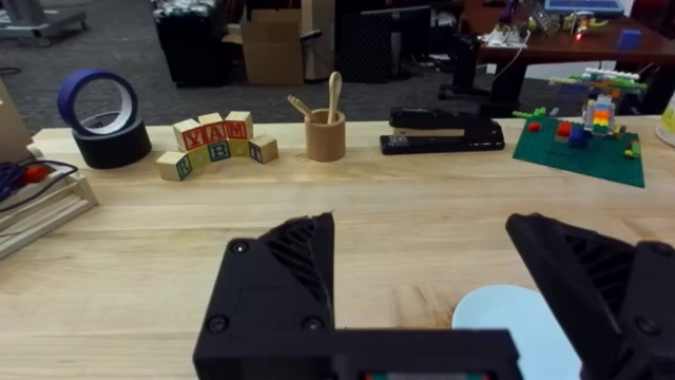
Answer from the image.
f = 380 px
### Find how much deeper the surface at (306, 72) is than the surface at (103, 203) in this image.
2.70 m

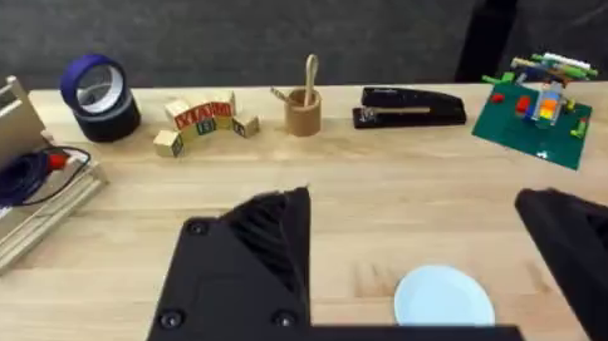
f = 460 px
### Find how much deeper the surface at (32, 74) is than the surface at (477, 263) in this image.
1.78 m

